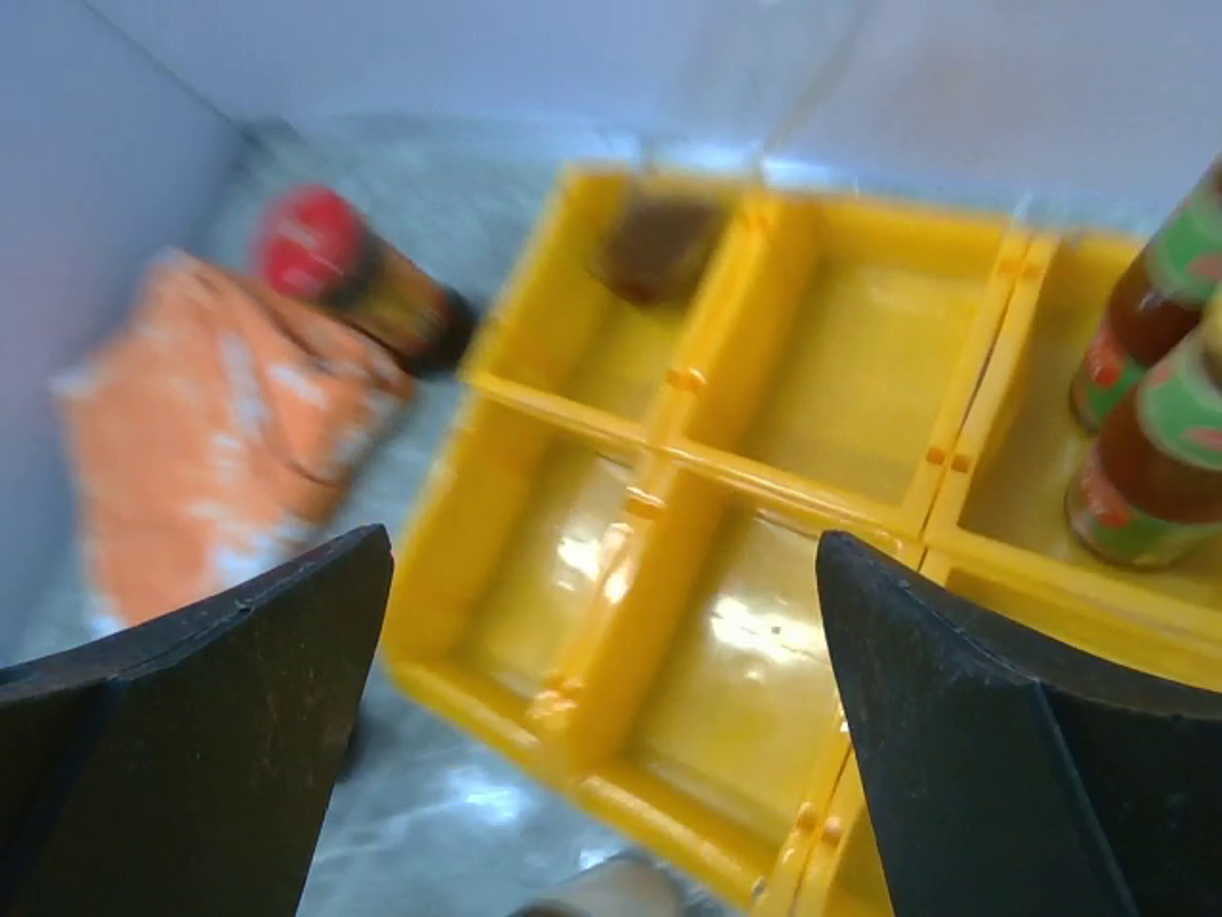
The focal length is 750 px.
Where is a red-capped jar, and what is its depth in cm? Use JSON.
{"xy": [319, 253], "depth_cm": 39.9}
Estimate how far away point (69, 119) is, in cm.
58.9
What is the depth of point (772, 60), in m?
0.403
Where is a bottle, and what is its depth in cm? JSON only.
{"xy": [1156, 300], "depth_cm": 25.1}
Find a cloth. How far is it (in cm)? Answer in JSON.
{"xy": [226, 415], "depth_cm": 53.9}
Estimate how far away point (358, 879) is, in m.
0.433
